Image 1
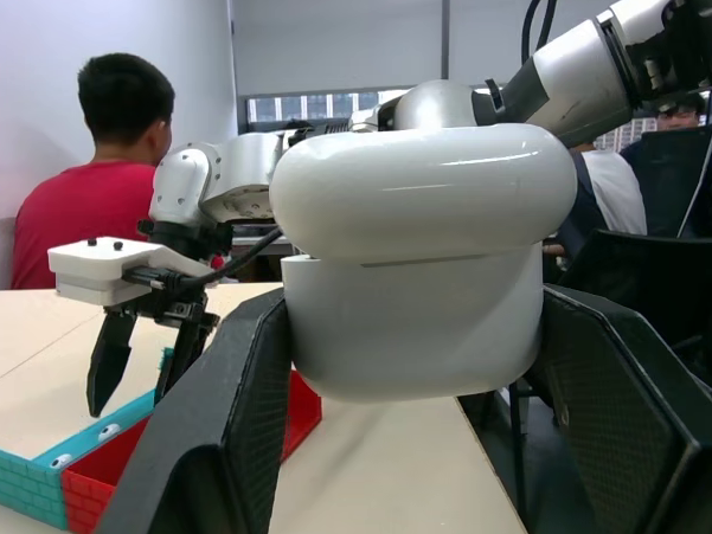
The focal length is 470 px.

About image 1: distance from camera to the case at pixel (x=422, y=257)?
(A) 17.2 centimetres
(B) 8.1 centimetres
(B) 8.1 centimetres
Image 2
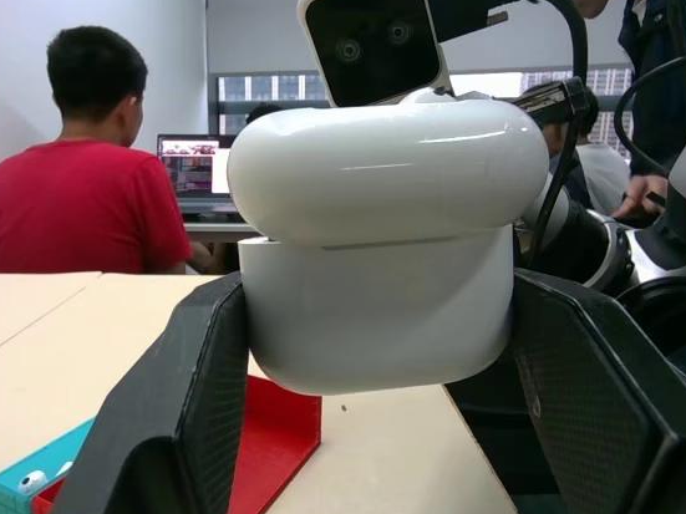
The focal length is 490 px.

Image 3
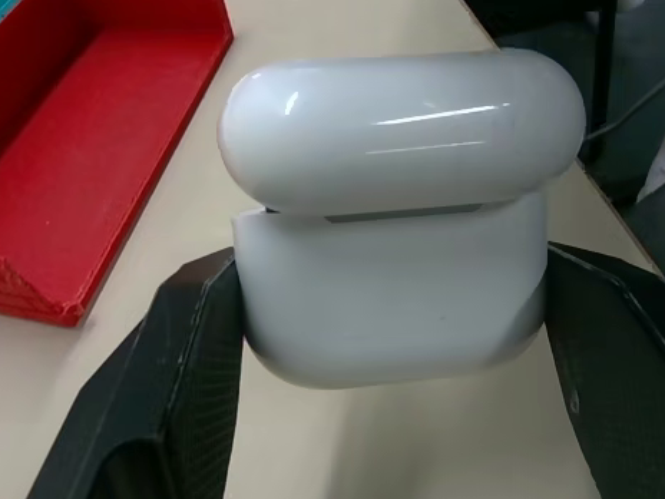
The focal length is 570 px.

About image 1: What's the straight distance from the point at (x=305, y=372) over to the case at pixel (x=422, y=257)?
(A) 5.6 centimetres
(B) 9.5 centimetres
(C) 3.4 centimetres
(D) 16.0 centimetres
(C) 3.4 centimetres
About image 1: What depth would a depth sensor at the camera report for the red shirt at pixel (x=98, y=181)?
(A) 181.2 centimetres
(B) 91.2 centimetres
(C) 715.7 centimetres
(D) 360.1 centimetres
(B) 91.2 centimetres
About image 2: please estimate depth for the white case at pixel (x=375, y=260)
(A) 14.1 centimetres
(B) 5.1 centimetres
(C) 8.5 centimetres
(C) 8.5 centimetres
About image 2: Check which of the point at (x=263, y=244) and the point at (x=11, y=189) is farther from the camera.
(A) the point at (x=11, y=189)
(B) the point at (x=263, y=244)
(A) the point at (x=11, y=189)
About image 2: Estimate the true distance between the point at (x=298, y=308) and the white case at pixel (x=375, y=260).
1.6 centimetres.
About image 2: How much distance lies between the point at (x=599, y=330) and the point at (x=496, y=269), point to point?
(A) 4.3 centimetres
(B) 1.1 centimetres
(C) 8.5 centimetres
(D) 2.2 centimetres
(D) 2.2 centimetres
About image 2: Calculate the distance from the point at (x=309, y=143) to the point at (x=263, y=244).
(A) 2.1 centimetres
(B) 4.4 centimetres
(A) 2.1 centimetres
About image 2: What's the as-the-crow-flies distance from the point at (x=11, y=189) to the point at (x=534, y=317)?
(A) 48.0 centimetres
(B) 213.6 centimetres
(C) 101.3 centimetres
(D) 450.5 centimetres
(C) 101.3 centimetres
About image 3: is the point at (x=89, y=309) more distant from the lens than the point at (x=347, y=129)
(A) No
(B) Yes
(B) Yes
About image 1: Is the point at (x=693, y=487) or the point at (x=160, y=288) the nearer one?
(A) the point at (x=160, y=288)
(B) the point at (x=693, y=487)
(B) the point at (x=693, y=487)
